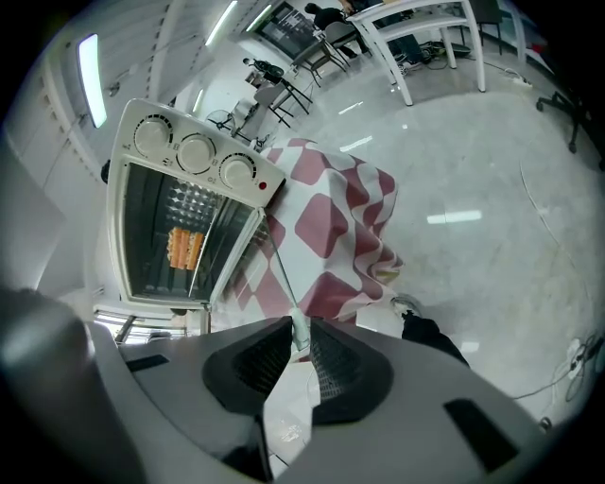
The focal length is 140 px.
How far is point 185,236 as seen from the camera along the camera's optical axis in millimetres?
259

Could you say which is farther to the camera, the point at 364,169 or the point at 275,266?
the point at 364,169

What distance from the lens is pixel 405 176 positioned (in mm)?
744

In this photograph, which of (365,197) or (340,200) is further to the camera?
(365,197)

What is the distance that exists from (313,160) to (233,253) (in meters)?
0.244

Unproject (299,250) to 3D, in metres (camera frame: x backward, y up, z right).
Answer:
(-0.198, -0.008, -0.005)

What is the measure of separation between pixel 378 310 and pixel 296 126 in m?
2.672

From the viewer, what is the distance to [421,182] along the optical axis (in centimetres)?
66.7

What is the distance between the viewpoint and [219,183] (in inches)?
7.17

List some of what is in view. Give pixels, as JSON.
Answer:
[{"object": "handle", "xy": [299, 329]}]

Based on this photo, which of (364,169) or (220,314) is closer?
(364,169)

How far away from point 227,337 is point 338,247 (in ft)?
0.515

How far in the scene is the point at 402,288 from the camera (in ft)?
2.206

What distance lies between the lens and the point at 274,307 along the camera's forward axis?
0.203 m

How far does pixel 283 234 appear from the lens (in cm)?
22.9

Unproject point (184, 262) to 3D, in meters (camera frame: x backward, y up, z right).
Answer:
(-0.284, -0.040, -0.284)

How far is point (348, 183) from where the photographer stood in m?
0.224

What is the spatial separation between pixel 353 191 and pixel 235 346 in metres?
0.261
